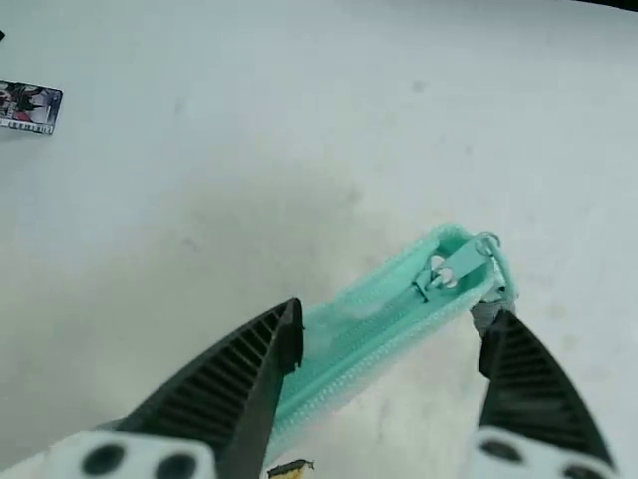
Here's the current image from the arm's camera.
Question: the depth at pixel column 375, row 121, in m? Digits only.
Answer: 0.383

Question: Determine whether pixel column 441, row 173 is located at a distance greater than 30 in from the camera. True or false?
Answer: False

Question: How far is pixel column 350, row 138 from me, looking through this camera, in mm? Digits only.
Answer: 383

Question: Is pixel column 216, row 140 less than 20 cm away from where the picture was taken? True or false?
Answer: False

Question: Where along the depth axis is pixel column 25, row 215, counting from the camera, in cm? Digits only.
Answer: 41.1

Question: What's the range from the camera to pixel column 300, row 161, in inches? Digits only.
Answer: 15.1

